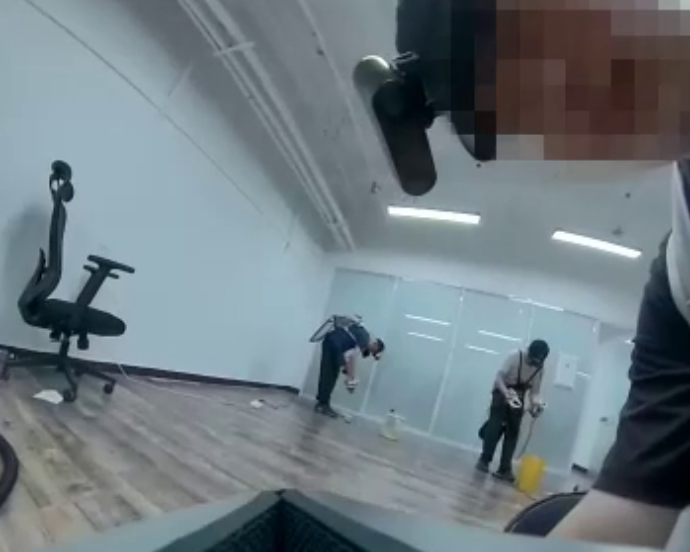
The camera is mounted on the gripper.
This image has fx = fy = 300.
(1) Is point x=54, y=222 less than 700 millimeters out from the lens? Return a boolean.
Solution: false
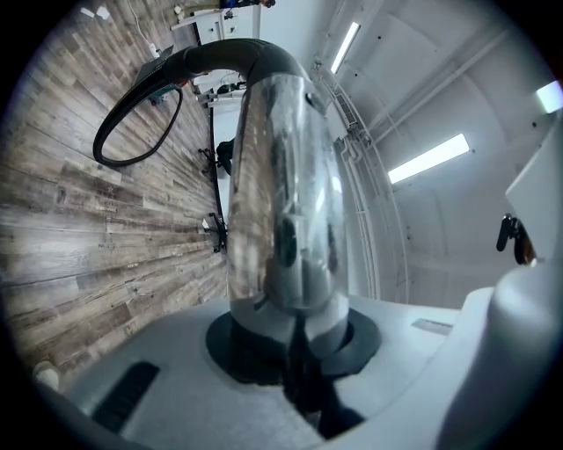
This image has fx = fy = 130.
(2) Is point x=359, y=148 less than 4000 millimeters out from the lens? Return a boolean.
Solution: true
